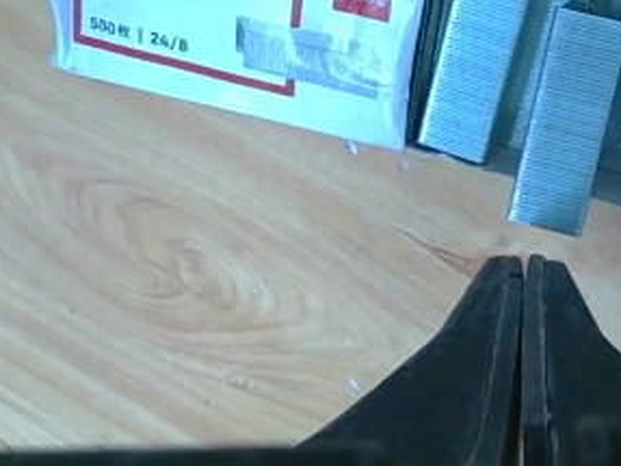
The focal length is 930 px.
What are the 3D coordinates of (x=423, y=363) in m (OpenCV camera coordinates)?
(0.012, 0.014, 0.099)

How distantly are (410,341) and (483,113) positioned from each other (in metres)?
0.058

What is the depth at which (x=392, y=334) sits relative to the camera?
0.193m

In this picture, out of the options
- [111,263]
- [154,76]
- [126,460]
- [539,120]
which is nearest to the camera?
[126,460]

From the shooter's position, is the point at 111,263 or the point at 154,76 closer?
the point at 154,76

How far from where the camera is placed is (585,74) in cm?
14.0

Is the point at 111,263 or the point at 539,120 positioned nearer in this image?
the point at 539,120

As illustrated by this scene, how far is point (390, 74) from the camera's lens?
154 millimetres

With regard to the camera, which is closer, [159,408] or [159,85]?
[159,85]

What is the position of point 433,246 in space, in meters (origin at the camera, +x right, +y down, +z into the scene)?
(0.024, 0.002, 0.179)

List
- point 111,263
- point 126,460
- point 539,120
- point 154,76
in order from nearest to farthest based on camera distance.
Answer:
point 126,460 < point 539,120 < point 154,76 < point 111,263

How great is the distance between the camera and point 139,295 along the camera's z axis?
213 millimetres

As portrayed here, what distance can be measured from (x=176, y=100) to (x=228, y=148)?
1.3cm

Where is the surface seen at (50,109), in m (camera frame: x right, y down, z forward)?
(-0.050, -0.025, 0.200)

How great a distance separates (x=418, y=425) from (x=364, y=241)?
0.344ft

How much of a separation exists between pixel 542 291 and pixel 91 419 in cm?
14.5

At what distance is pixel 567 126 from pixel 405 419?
76mm

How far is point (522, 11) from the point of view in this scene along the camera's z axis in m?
0.143

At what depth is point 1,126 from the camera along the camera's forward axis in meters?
0.207

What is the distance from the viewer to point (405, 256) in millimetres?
183

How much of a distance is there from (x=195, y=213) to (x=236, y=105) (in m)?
0.036

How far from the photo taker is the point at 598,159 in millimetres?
146

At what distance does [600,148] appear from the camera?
0.144 meters
